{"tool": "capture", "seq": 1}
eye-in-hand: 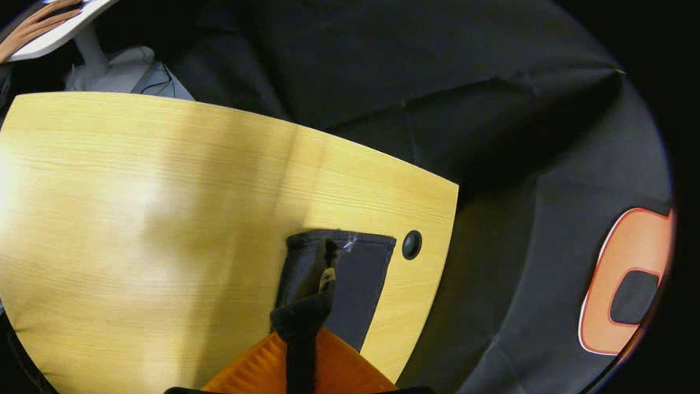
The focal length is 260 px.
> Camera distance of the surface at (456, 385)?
40.5 centimeters
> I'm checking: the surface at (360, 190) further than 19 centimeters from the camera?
yep
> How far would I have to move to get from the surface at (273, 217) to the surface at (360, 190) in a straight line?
13.7 centimeters
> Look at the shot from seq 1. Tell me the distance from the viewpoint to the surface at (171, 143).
20.9 centimeters
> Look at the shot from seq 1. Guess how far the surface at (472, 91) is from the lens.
48.6 centimeters
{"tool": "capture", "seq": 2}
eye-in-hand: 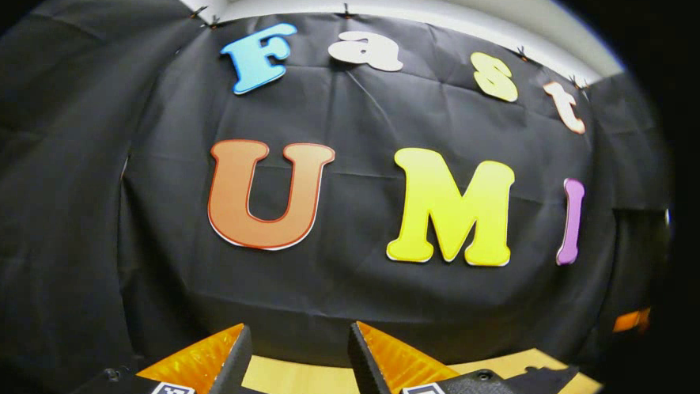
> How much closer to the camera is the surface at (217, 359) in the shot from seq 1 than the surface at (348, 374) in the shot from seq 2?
27.5 centimeters
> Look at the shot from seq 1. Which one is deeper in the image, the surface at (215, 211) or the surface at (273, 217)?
the surface at (273, 217)
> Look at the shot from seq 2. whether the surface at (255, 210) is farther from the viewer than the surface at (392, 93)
nope
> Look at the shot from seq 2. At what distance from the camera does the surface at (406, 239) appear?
54.7 centimeters
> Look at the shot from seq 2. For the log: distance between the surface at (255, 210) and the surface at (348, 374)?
53.4 centimeters
